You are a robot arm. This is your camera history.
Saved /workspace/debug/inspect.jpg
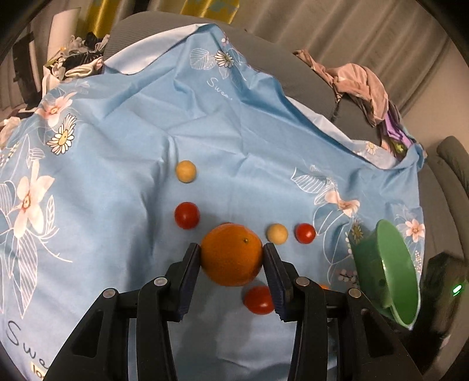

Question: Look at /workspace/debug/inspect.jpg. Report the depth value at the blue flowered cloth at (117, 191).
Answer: about 149 mm

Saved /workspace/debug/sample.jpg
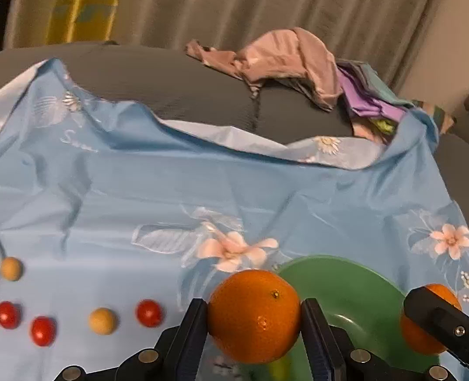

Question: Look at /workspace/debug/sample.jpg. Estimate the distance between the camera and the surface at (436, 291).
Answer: about 112 mm

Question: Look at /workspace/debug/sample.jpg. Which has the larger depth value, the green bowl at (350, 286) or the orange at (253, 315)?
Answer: the green bowl

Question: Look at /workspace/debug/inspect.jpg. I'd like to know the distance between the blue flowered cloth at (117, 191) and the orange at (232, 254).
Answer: about 128 mm

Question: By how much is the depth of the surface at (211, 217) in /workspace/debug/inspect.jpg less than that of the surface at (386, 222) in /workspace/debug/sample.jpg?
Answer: 369 mm

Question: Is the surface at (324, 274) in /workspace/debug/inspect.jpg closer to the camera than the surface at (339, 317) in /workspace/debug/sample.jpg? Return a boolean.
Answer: true

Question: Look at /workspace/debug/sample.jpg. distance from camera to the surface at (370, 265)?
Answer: about 416 mm

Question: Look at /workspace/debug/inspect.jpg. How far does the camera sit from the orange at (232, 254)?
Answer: about 100 mm

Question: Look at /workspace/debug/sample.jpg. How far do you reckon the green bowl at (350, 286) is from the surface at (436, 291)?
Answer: about 181 mm

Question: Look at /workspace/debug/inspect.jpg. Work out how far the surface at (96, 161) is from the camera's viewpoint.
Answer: about 155 mm

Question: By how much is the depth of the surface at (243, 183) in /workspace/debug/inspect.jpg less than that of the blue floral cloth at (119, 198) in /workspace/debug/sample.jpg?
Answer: 127 mm

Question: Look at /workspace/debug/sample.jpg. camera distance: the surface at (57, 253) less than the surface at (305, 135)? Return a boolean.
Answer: true

